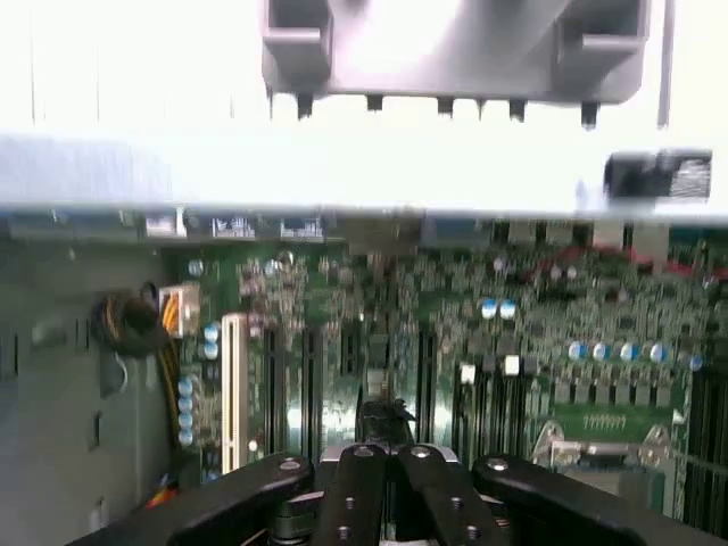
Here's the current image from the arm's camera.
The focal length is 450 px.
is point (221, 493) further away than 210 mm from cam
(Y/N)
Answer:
N
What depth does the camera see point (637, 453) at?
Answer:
235 mm, roughly.
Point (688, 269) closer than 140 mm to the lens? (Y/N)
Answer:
N
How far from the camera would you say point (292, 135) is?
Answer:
It's about 87 mm away.
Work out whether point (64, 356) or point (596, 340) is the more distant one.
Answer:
I think point (596, 340).
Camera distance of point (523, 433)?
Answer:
Roughly 238 mm from the viewpoint.
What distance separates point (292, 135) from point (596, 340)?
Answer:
It's about 210 mm.
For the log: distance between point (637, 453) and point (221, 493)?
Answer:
233 mm
